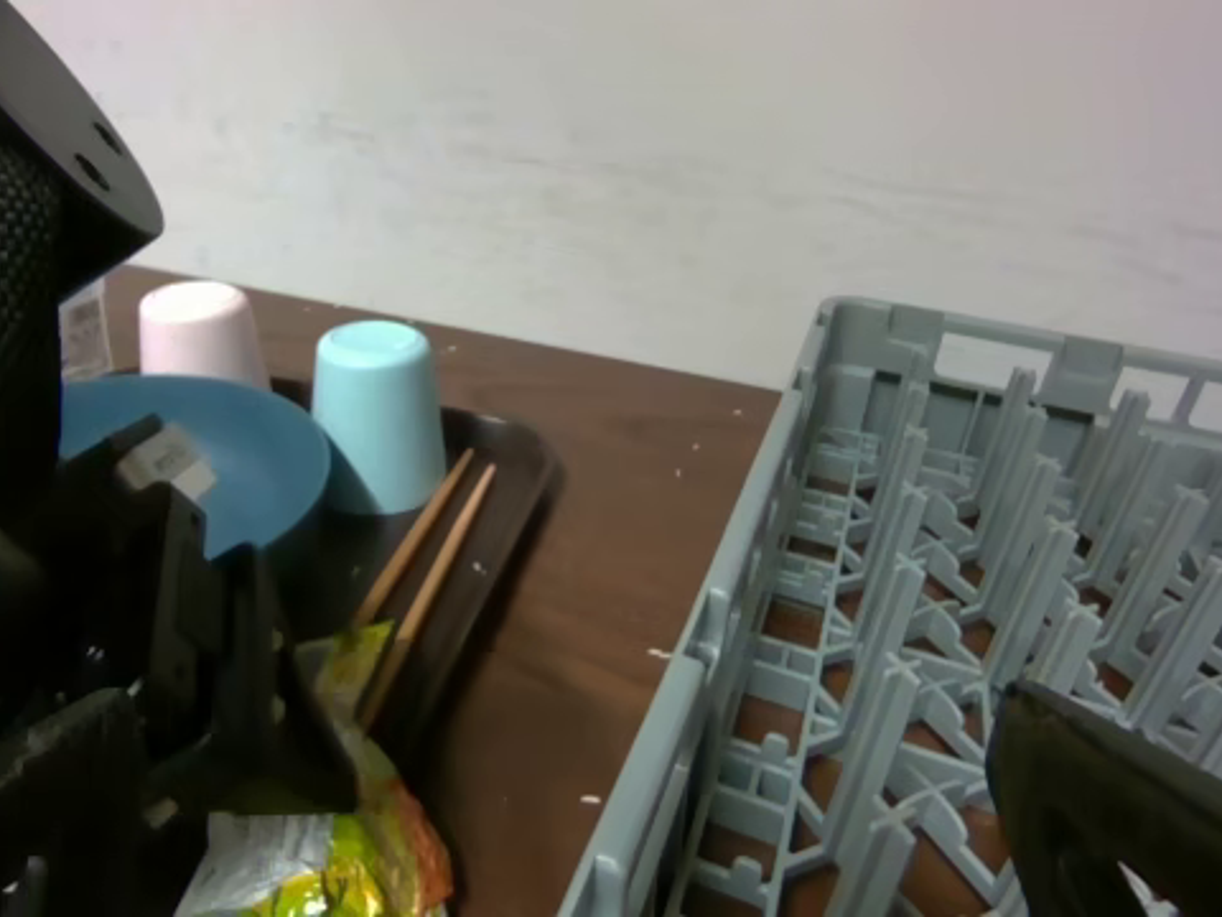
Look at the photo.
The light blue cup seen at 378,408 less wide than 40 millimeters? No.
I need the actual distance from the white cup seen at 197,317 to the light blue cup seen at 378,408, not the on-screen one. (in millimetres) Digits only. 121
Figure out the length of the light blue cup seen at 378,408. (in millimetres) Digits only. 100
From this vantage point, how far off is the pale blue-white bowl seen at 258,436? (in millimetres) Digits only. 428
